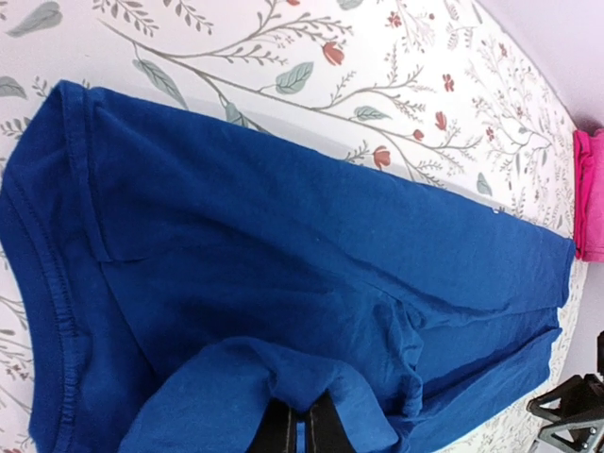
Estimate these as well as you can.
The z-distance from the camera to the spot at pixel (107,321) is 13 centimeters.
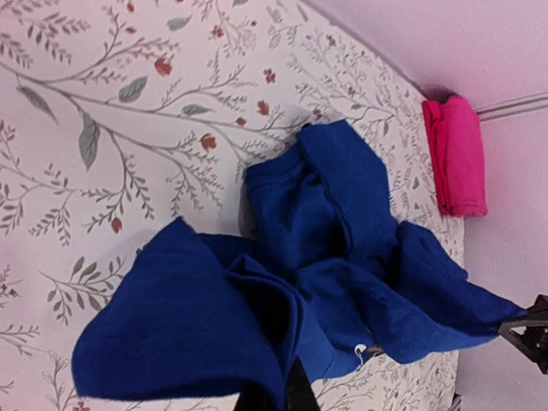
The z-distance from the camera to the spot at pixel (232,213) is 27 centimeters.
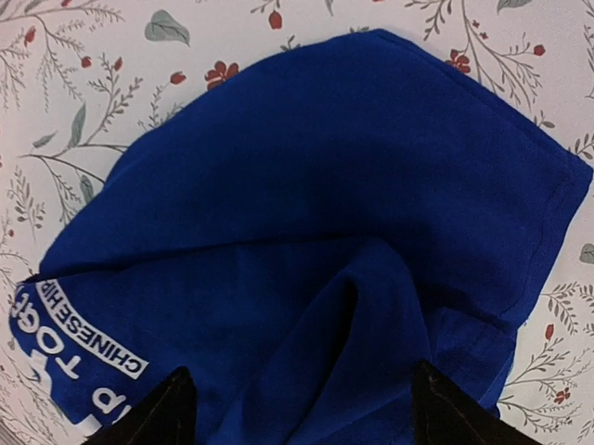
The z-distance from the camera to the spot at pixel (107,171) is 15 centimeters.
